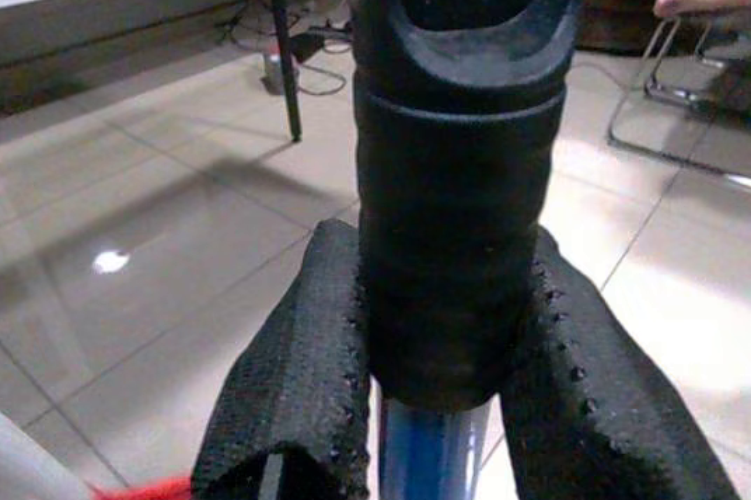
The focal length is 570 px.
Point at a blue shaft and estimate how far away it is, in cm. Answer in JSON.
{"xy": [430, 451], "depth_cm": 9.3}
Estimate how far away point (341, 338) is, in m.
0.06
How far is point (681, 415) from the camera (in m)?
0.06
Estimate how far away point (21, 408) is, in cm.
82.4
